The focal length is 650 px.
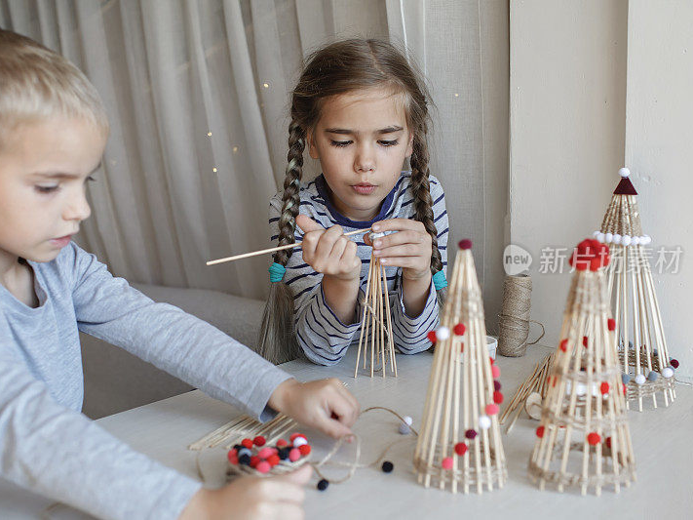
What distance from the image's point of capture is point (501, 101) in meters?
1.25

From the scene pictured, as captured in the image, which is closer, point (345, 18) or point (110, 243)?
point (345, 18)

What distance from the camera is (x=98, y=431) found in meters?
0.63

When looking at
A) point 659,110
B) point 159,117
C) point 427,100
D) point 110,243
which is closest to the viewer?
point 659,110

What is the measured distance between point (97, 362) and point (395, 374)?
1490 mm

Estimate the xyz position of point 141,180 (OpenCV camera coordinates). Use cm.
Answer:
(-70, -27, 220)

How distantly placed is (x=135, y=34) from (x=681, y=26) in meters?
1.62

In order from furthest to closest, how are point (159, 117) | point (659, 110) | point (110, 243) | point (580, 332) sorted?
point (110, 243)
point (159, 117)
point (659, 110)
point (580, 332)

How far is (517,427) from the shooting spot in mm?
851

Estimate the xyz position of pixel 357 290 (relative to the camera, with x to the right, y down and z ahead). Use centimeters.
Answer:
(2, 5, 113)

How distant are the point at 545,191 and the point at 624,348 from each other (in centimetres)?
30

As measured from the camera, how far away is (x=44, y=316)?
2.92 ft

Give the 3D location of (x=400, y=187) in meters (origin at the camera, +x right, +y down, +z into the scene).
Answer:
(0.11, -0.14, 1.31)

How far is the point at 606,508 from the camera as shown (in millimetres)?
660

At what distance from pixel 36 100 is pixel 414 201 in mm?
733

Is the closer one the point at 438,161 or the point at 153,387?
the point at 438,161

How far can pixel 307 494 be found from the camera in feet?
2.31

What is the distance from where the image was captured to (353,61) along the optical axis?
1167mm

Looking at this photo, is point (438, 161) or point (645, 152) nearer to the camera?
point (645, 152)

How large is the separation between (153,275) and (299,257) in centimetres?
113

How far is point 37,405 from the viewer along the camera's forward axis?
633 mm

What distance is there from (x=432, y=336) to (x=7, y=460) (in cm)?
44

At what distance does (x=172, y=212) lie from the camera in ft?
6.96
